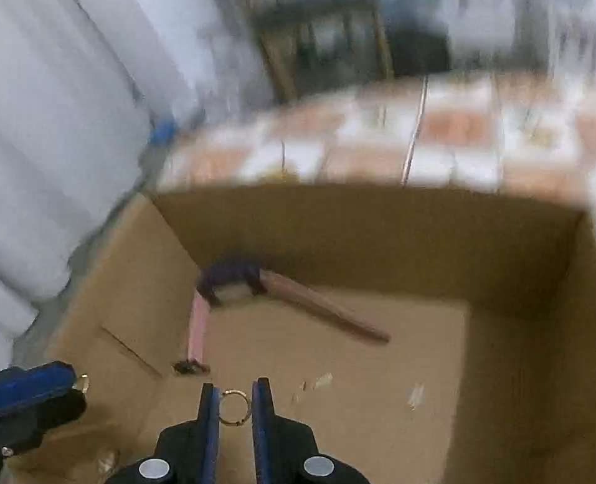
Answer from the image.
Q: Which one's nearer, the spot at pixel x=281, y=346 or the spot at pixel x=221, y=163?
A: The spot at pixel x=281, y=346
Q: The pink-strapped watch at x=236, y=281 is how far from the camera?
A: 290 mm
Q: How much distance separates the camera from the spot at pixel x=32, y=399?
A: 109 mm
